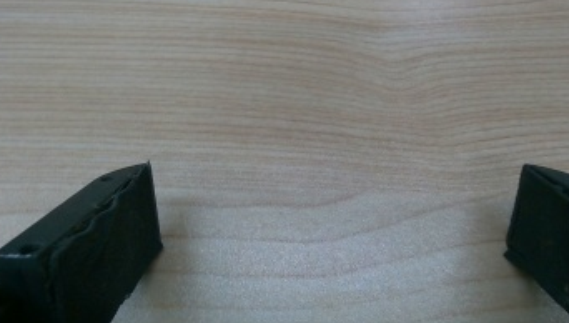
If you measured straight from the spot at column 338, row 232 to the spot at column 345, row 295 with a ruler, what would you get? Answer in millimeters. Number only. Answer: 16
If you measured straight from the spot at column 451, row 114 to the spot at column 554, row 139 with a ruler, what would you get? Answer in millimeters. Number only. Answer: 32
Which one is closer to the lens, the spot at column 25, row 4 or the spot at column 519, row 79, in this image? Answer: spot at column 519, row 79
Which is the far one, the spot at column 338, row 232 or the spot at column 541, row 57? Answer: spot at column 541, row 57
